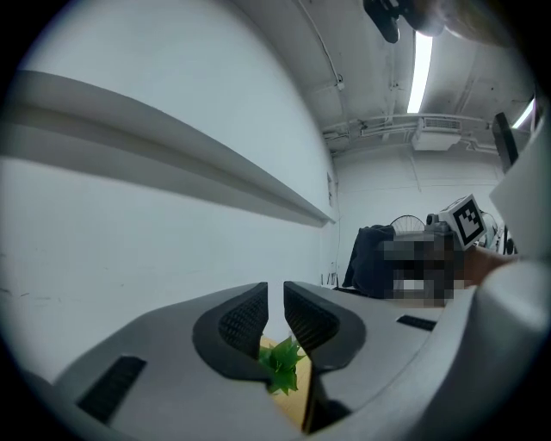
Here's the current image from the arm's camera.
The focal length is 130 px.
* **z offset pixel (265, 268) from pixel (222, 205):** 0.24 m
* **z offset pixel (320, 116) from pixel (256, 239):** 1.02 m
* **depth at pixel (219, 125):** 0.35 m
